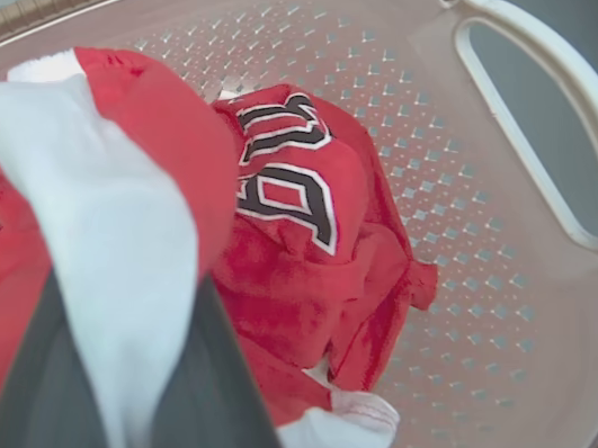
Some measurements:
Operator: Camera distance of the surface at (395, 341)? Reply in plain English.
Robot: The surface at (395, 341) sits about 306 millimeters away.
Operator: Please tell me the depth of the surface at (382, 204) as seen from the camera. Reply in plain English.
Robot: Close to 304 millimeters.
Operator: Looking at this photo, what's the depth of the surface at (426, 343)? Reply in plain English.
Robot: The surface at (426, 343) sits about 308 millimeters away.
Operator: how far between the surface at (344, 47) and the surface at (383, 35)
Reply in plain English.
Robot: Estimated: 24 millimeters.
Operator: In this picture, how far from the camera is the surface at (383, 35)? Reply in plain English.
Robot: Around 258 millimeters.
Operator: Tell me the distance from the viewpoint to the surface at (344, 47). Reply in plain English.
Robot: That's 276 millimeters.
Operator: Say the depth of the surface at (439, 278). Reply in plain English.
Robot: About 313 millimeters.
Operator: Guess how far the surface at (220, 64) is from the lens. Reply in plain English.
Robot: Approximately 283 millimeters.
